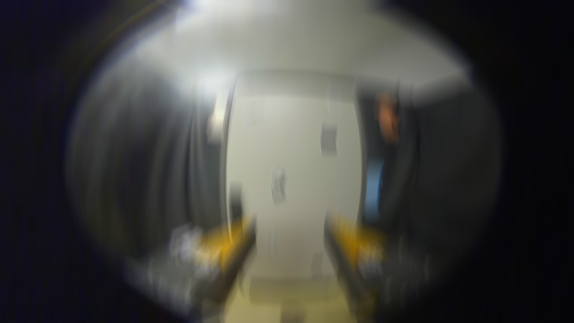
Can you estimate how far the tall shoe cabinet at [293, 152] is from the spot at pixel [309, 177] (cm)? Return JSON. {"estimate_cm": 7.8}
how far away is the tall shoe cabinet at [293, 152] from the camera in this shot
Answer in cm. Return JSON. {"estimate_cm": 35.4}
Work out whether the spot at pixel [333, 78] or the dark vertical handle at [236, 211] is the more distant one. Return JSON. {"estimate": "spot at pixel [333, 78]"}
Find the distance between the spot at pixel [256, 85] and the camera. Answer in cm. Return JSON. {"estimate_cm": 35.9}
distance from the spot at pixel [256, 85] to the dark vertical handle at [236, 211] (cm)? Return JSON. {"estimate_cm": 39.9}
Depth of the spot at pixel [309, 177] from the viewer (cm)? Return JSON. {"estimate_cm": 35.4}
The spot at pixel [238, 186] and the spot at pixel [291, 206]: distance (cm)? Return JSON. {"estimate_cm": 14.1}
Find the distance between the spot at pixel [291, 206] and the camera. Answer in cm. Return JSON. {"estimate_cm": 35.0}
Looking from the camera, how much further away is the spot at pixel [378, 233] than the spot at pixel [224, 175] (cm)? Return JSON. {"estimate_cm": 47.7}
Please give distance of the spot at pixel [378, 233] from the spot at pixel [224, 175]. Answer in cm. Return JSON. {"estimate_cm": 107.6}
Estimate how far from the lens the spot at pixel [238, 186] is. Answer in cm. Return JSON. {"estimate_cm": 34.5}
